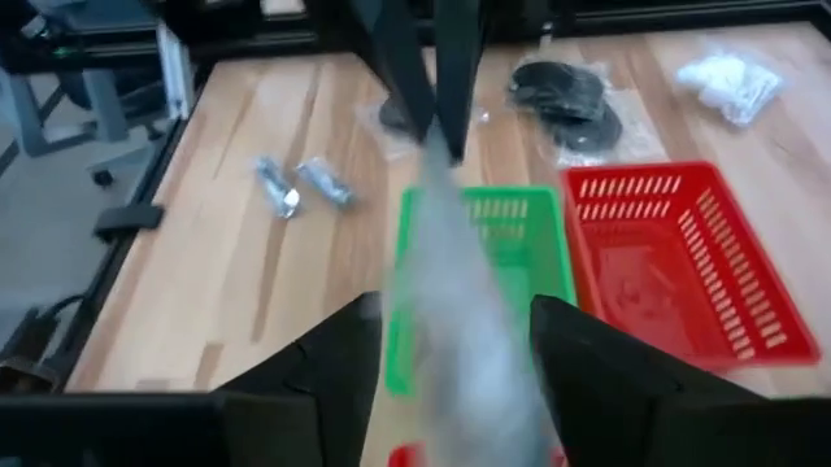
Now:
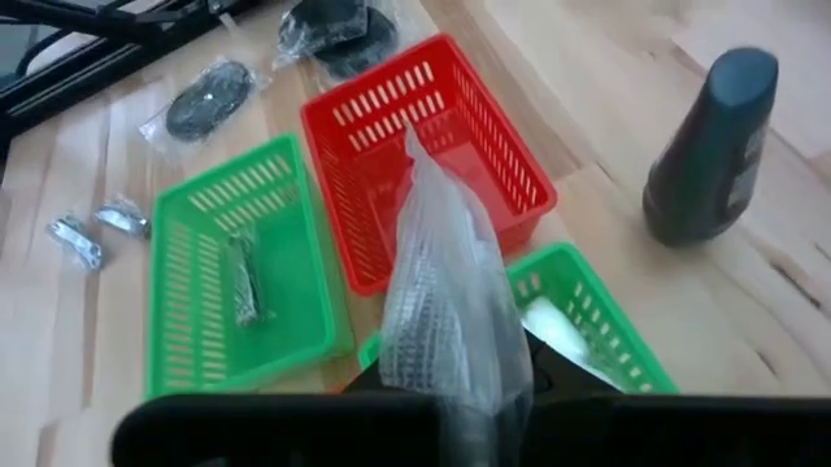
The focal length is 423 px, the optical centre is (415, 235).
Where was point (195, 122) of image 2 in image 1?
[408, 126]
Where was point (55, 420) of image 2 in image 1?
[221, 342]
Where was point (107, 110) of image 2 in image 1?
[316, 76]
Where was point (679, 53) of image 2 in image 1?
out of view
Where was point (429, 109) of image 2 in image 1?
[651, 212]
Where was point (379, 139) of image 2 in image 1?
[598, 218]
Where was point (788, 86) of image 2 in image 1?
out of view
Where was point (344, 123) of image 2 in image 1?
[583, 195]
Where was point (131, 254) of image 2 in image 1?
[322, 216]
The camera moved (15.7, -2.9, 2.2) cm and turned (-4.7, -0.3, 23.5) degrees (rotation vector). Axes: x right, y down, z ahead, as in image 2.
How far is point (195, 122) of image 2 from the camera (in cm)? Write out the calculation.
Match in image 1: (408, 126)
Lens distortion: small
With the camera's turn undone = (408, 126) rotated by (4.7, 0.3, -23.5) degrees = (359, 101)
Parallax in x = 359 − 195 = 164 px
Pixels from centre = 359 − 415 = -56 px
Depth = (focal length × move right − pixels from centre × move ahead) ÷ parallax = (423 × 15.7 − (-56) × 2.2) ÷ 164 = (6641.1 − (-123.2)) ÷ 164 = 6764.3 ÷ 164 = 41.2 cm
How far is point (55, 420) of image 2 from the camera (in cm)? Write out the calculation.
Match in image 1: (221, 342)
Lens distortion: small
With the camera's turn undone = (221, 342) rotated by (4.7, 0.3, -23.5) degrees = (278, 372)
Parallax in x = 278 − 55 = 223 px
Pixels from centre = 278 − 415 = -137 px
Depth = (focal length × move right − pixels from centre × move ahead) ÷ parallax = (423 × 15.7 − (-137) × 2.2) ÷ 223 = (6641.1 − (-301.4)) ÷ 223 = 6942.5 ÷ 223 = 31.1 cm
